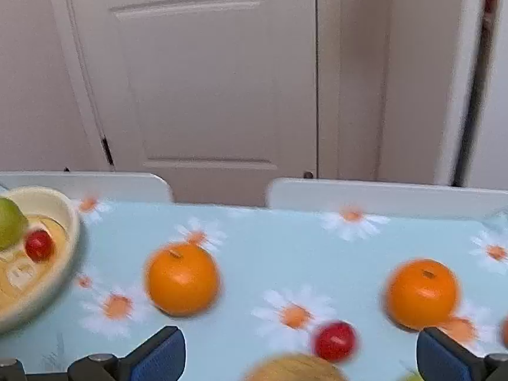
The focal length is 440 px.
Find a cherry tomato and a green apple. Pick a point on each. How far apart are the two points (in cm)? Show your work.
Cherry tomato: at (336, 339), depth ~ 30.2 cm
Green apple: at (1, 221), depth ~ 37.6 cm
Difference across the image ~ 33.9 cm
Depth difference = 37.6 - 30.2 = 7.4 cm
Total distance = sqrt(difference across the image**2 + depth difference**2) = sqrt(33.9**2 + 7.4**2) = 34.7 cm
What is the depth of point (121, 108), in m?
1.358
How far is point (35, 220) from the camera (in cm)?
43.2
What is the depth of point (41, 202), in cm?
43.0
